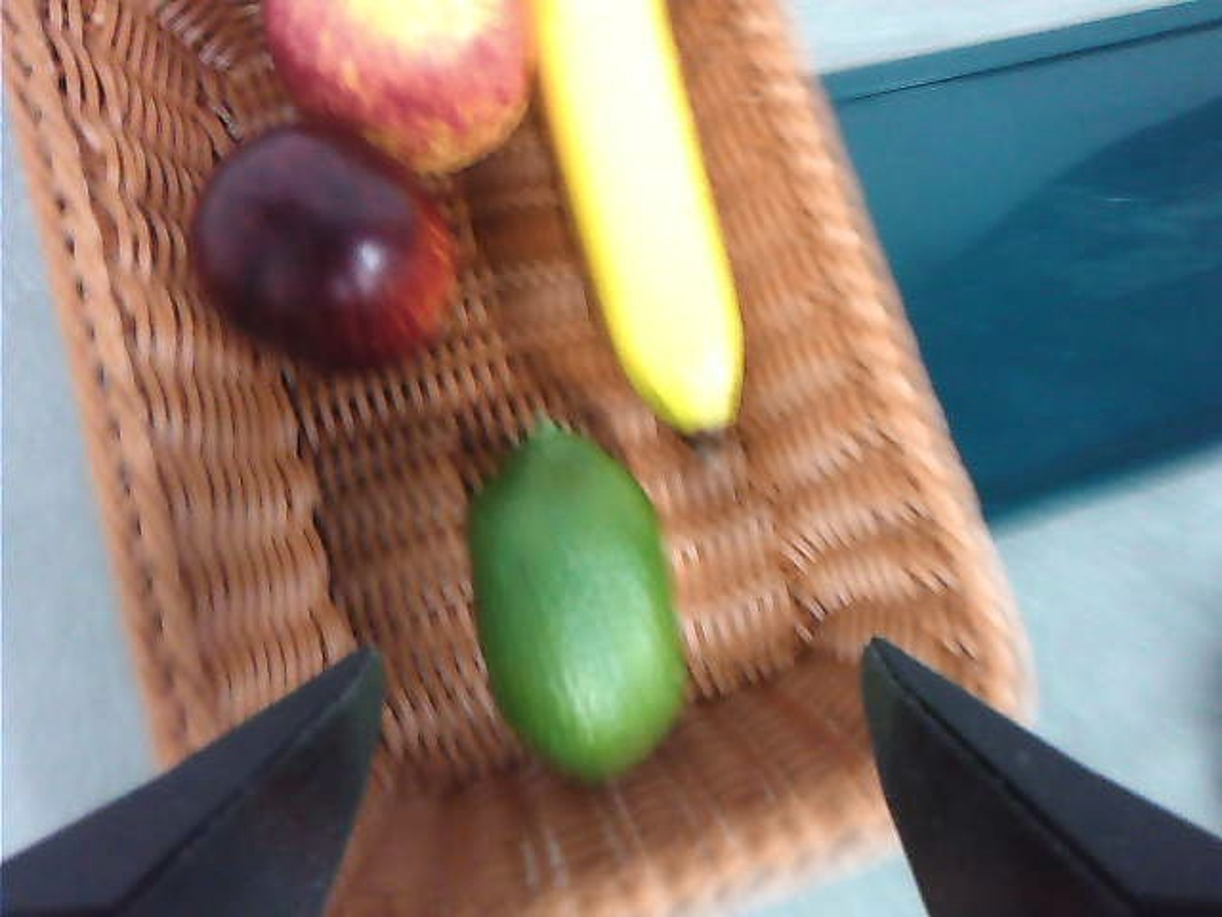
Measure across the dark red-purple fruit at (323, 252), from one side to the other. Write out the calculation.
Actual size ≈ 5.1 cm
Edge pixels: (281, 348), (367, 156)
Size in pixels = √((367 - 281)² + (348 - 156)²) = 210 px
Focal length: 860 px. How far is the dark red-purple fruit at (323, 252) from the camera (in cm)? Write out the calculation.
Distance from the camera = focal length × actual size / size in pixels = 860 × 5.1 / 210 = 20.9 cm
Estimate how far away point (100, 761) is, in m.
0.241
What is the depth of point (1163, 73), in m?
0.325
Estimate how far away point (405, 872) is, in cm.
20.2
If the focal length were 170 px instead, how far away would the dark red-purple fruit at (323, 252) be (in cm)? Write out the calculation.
Distance from the camera = focal length × actual size / size in pixels = 170 × 5.1 / 210 = 4.1 cm
